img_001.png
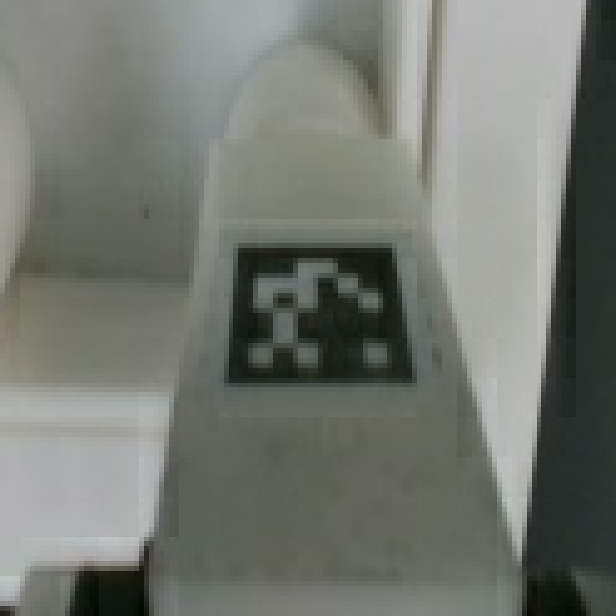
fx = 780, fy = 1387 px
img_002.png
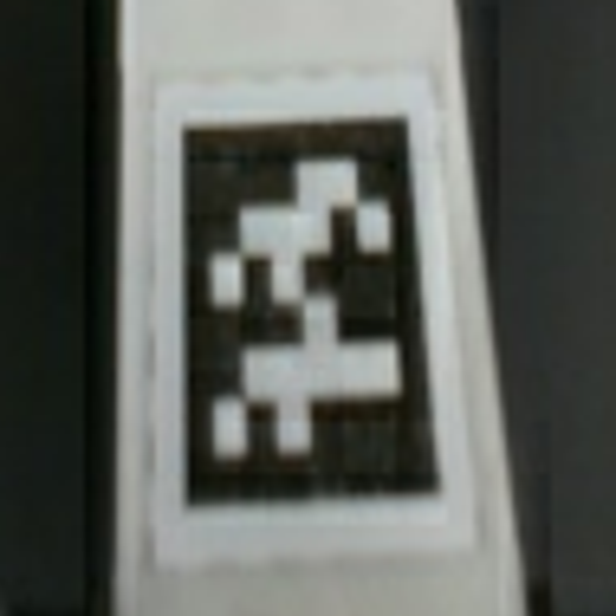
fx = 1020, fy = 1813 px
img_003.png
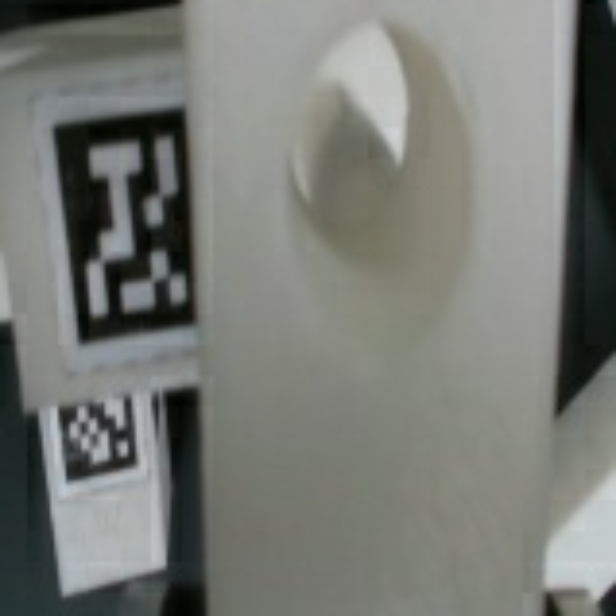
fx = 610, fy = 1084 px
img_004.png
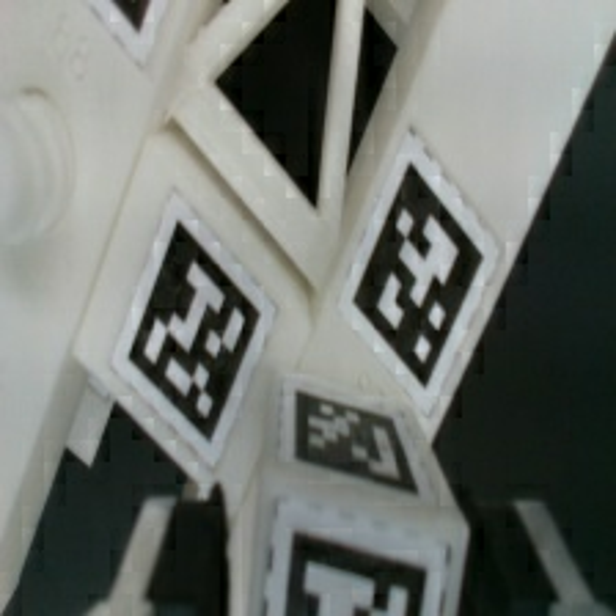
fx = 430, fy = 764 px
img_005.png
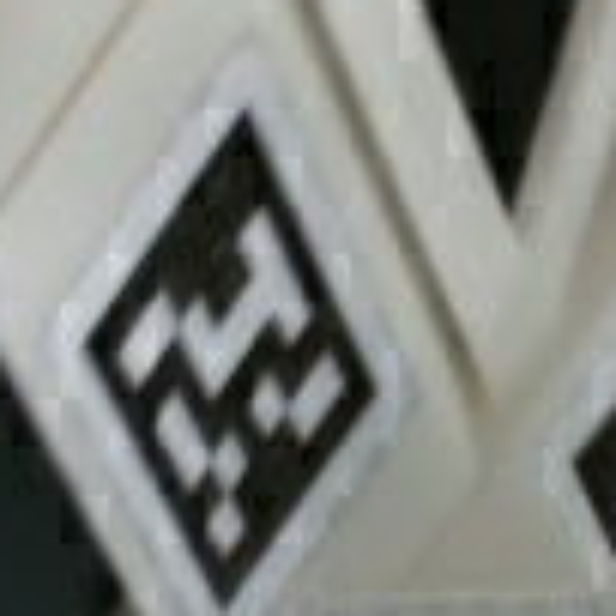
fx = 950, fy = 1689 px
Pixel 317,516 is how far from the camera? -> 9.2 cm
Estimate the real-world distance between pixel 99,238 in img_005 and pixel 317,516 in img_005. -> 2.5 cm
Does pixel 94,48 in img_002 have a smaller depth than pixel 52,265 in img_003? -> no
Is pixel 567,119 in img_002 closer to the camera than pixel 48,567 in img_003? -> yes
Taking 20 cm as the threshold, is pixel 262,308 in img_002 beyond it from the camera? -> no
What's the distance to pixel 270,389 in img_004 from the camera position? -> 8.9 cm
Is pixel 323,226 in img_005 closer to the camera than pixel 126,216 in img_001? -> yes
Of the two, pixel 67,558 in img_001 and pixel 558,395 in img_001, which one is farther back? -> pixel 558,395 in img_001
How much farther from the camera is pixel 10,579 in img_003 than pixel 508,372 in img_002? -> 4.8 cm
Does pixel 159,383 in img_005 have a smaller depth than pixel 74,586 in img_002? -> yes
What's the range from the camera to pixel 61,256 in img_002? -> 16.2 cm
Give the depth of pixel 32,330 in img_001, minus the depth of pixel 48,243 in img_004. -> 5.9 cm
